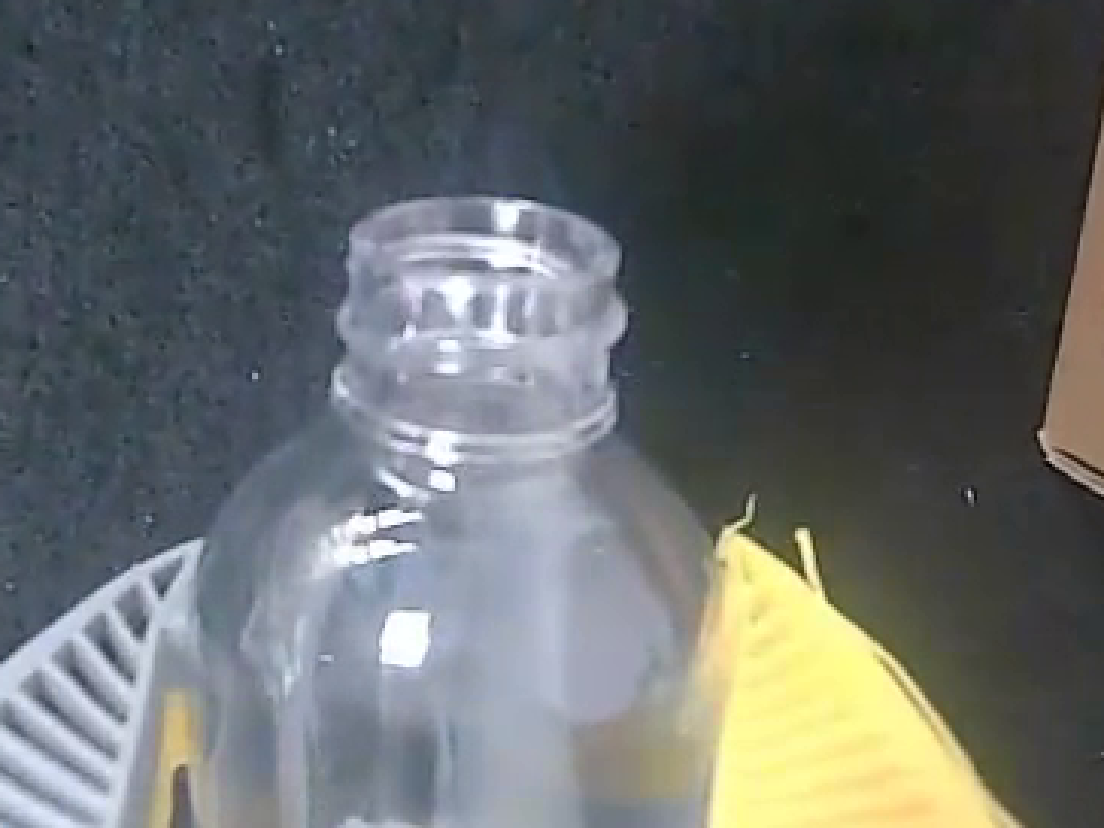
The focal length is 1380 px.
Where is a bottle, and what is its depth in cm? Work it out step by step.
Position in the image: (456, 699)
Endpoints: (195, 667), (705, 667)
Size in pixels = 705 - 195 = 510 px
Physical size ≈ 4.0 cm
Distance from the camera = focal length × physical size / size in pixels = 1380 × 4.0 / 510 = 10.8 cm
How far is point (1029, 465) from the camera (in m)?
0.176
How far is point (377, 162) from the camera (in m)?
0.168
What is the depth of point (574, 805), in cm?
10.3
